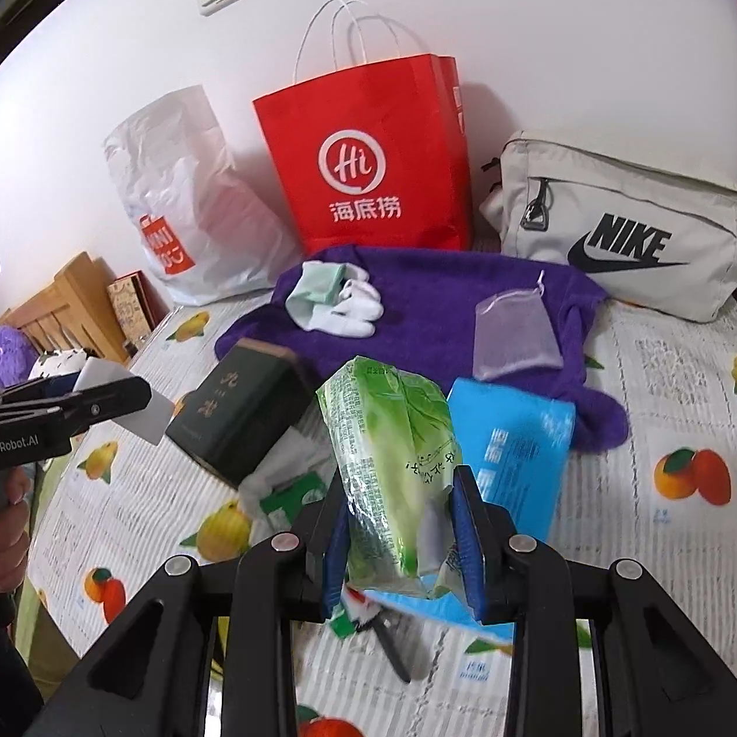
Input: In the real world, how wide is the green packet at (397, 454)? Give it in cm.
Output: 3.6 cm
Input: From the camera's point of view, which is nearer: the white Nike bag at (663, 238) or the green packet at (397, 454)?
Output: the green packet
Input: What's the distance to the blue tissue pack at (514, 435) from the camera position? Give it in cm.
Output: 20.8 cm
